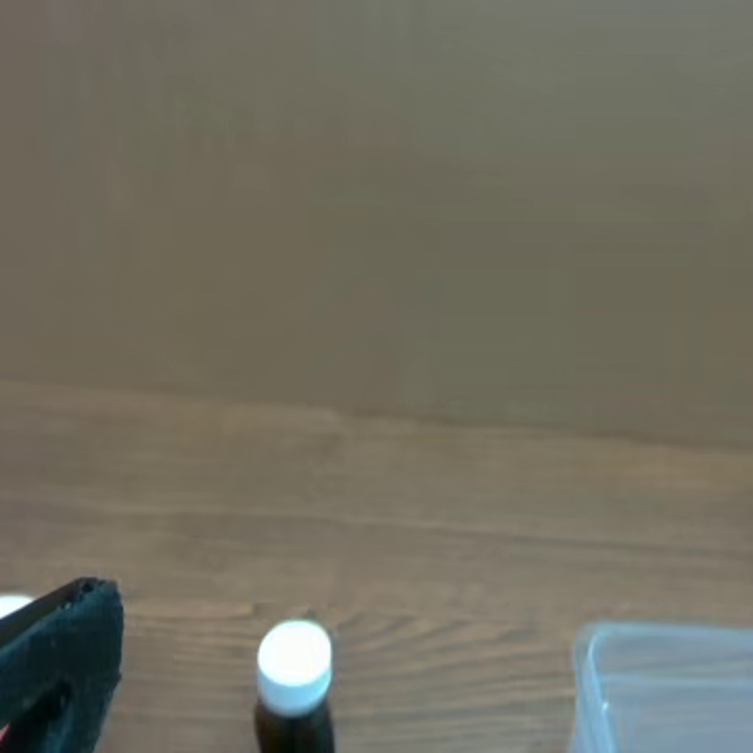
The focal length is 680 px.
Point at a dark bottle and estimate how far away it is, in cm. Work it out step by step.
Location: (295, 659)
Edges: (258, 686), (329, 686)
Size in pixels = 329 - 258 = 71 px
Physical size ~ 2.8 cm
Depth = focal length * physical size / size in pixels = 680 * 2.8 / 71 = 26.8 cm
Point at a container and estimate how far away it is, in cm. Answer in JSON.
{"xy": [672, 678], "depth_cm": 33.6}
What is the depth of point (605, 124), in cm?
53.3
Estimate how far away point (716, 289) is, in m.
0.601
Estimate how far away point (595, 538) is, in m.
0.534
